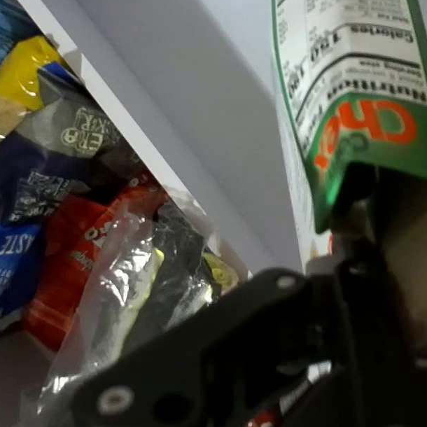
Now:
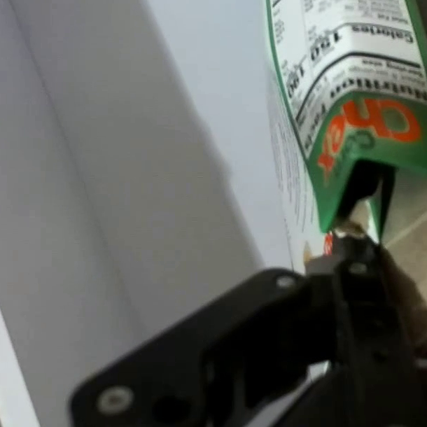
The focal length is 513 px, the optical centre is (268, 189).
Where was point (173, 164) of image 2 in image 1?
[280, 158]
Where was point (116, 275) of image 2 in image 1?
[262, 244]
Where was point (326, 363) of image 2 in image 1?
moved
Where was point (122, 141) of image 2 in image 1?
[240, 150]
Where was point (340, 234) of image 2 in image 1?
moved
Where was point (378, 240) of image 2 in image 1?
moved
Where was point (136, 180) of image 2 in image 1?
[257, 176]
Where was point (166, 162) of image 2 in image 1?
[275, 158]
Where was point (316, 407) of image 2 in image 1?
on the gripper
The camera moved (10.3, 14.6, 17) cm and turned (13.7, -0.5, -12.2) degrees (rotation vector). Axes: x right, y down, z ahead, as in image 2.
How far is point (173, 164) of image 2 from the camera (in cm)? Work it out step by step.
Match in image 1: (280, 158)
Lens distortion: small
Corrected for the turn = (280, 158) rotated by (-13.7, 0.5, 12.2) degrees = (278, 285)
Shift in y = 285 - 164 = 121 px
Pixels from centre = 285 - 189 = 96 px
Depth = (focal length * move down - pixels from centre * move ahead) / shift = (513 * 14.6 - 96 * 17) / 121 = (7489.8 - 1632) / 121 = 5857.8 / 121 = 48.4 cm
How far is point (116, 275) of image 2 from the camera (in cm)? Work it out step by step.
Match in image 1: (262, 244)
Lens distortion: small
Corrected for the turn = (262, 244) rotated by (-13.7, 0.5, 12.2) degrees = (241, 371)
Shift in x = 241 - 116 = 125 px
Pixels from centre = 241 - 268 = -27 px
Depth = (focal length * move right - pixels from centre * move ahead) / shift = (513 * 10.3 - (-27) * 17) / 125 = (5283.9 - (-459)) / 125 = 5742.9 / 125 = 45.9 cm
